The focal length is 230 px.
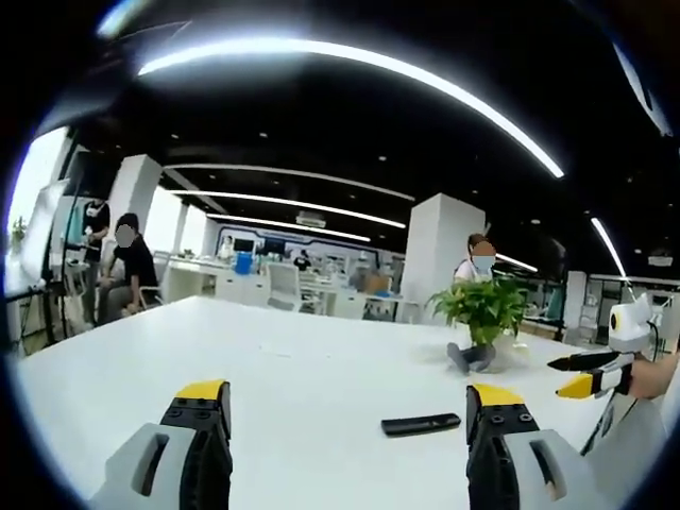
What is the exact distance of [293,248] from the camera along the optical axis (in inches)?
204.50

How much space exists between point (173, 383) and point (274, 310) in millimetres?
809

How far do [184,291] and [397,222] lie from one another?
446.1 cm

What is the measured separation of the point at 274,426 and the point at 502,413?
328 millimetres

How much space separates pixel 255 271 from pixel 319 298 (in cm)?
121.2

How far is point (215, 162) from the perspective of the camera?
2910mm

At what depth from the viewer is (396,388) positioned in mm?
468

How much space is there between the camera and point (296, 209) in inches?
196.31

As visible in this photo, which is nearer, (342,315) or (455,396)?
(455,396)

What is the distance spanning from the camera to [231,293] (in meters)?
2.48

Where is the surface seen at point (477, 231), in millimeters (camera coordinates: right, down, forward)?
(2055, -691, 3221)

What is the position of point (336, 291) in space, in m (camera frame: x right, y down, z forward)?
(-0.199, 0.237, 2.910)

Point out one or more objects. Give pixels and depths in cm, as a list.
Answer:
- white table [266, 372]: 44.6 cm

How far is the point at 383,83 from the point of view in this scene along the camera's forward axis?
1.40 metres

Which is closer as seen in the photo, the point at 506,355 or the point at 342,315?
the point at 506,355

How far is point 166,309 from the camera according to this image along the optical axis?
648 mm

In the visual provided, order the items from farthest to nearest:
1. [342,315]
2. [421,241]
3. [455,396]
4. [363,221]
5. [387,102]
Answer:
[363,221], [421,241], [342,315], [387,102], [455,396]

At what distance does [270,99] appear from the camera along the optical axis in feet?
5.46
